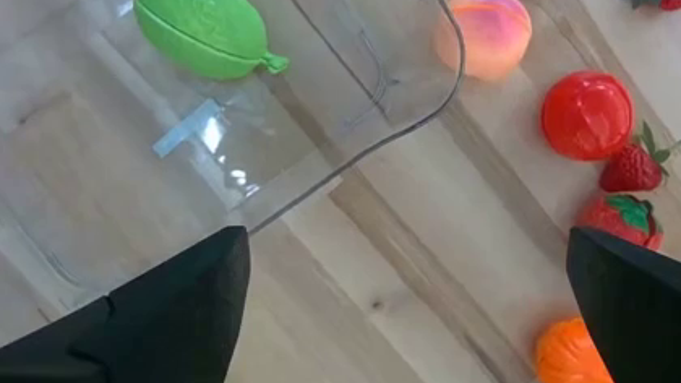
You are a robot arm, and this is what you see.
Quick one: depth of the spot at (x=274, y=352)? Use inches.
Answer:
Around 13.2 in.
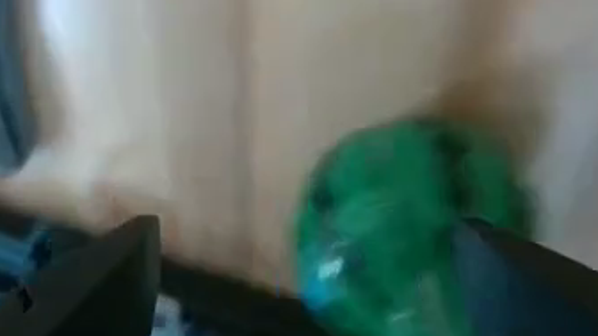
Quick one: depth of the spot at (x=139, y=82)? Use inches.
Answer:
Around 7.8 in.
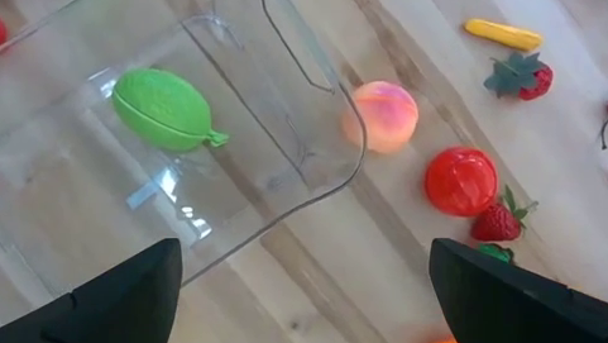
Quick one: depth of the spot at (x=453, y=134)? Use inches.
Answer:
Around 13.9 in.
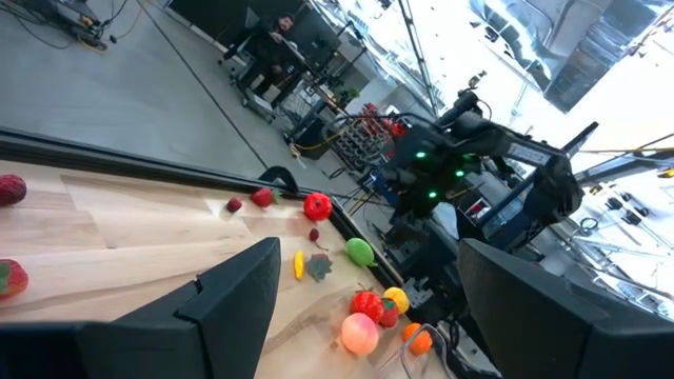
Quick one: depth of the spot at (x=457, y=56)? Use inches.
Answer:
Around 158.1 in.
